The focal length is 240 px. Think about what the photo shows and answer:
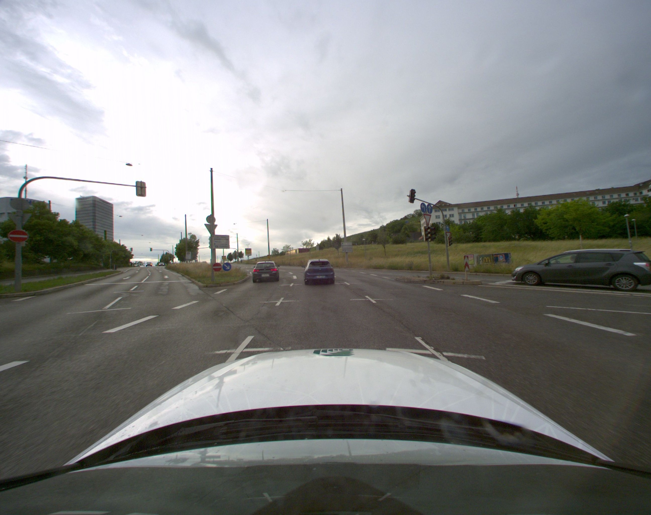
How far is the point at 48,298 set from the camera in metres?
10.8

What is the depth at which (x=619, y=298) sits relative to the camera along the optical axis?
285 inches

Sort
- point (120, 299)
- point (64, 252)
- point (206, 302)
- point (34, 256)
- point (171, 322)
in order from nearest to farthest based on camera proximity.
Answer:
point (171, 322) → point (206, 302) → point (120, 299) → point (34, 256) → point (64, 252)

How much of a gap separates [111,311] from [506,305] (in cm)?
1189

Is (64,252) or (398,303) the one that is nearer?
(398,303)

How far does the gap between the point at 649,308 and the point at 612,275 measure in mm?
4889

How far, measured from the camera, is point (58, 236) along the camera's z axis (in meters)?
39.2

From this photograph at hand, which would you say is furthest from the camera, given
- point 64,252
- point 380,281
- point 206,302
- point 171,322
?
point 64,252

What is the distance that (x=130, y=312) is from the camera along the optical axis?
24.7ft

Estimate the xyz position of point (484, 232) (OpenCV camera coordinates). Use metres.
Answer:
(45.10, -6.71, 71.09)

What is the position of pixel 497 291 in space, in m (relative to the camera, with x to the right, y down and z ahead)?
(6.41, 1.32, 9.31)

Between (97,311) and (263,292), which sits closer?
(97,311)

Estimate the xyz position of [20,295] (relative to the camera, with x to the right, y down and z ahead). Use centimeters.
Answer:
(-1398, 176, 1101)

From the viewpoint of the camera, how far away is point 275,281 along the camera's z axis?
54.4 feet

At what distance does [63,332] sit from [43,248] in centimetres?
5014

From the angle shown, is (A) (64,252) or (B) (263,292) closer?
(B) (263,292)

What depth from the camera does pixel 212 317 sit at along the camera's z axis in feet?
22.2

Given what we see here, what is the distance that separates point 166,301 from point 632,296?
16.2m

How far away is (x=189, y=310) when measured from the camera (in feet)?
25.3

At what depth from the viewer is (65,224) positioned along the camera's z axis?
40.7m

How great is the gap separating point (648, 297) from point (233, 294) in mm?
14775

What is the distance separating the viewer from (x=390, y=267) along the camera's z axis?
26687 mm

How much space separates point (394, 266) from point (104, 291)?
2320 cm
